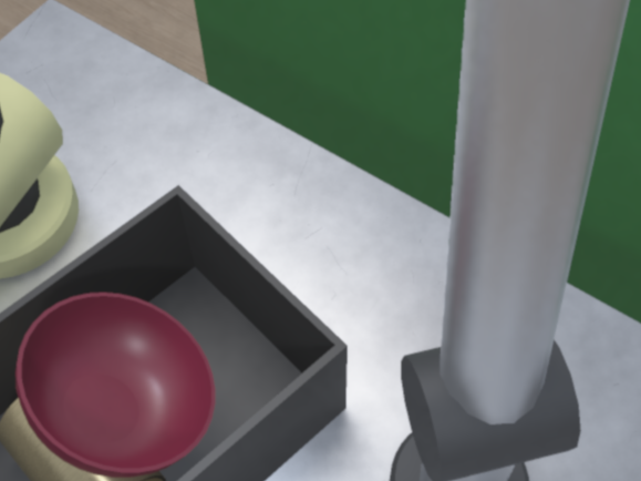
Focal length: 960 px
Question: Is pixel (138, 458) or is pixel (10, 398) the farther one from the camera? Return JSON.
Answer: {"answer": "pixel (10, 398)"}

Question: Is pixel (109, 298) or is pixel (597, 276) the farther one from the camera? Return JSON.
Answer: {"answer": "pixel (597, 276)"}

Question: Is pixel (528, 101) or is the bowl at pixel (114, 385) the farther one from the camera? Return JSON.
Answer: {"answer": "bowl at pixel (114, 385)"}

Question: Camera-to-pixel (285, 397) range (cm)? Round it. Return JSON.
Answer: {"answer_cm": 69}

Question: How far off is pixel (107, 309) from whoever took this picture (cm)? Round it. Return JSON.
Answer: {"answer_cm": 73}

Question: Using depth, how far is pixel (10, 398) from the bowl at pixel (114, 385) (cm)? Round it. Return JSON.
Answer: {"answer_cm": 13}

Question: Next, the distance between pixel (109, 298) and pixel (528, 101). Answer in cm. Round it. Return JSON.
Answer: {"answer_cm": 43}

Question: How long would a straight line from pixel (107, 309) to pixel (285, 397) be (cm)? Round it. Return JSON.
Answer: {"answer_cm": 16}

